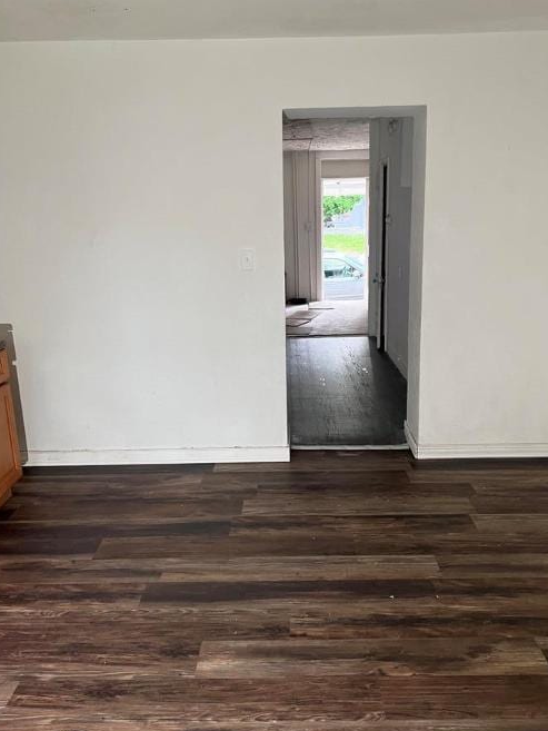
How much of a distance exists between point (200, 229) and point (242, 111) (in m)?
0.69

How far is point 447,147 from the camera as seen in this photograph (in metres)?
3.31

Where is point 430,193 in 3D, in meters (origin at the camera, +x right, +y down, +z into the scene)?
(0.90, -0.99, 3.38)

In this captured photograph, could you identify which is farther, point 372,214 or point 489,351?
point 372,214

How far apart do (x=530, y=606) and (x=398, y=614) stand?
20.7 inches

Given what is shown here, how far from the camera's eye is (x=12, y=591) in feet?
8.28

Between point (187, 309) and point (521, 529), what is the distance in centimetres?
220

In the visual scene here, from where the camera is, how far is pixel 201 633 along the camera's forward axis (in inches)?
87.3

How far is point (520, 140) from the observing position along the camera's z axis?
10.8ft

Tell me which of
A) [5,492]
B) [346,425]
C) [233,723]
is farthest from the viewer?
[346,425]

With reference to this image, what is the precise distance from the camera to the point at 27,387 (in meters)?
3.70

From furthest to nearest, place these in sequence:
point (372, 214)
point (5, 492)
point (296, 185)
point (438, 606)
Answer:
point (296, 185) → point (372, 214) → point (5, 492) → point (438, 606)

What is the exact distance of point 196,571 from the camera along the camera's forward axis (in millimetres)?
2621

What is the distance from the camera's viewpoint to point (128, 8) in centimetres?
277

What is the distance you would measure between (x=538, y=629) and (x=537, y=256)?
213cm

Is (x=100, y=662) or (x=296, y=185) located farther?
(x=296, y=185)

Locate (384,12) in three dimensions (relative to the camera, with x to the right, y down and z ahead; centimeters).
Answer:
(52, -167, 282)

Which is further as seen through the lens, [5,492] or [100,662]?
[5,492]

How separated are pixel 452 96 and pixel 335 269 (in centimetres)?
879

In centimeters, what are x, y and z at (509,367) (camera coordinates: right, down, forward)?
(143, 1, 356)

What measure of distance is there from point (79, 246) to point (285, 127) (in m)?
4.51

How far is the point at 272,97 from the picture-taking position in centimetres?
330

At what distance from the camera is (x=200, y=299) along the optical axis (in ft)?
11.7
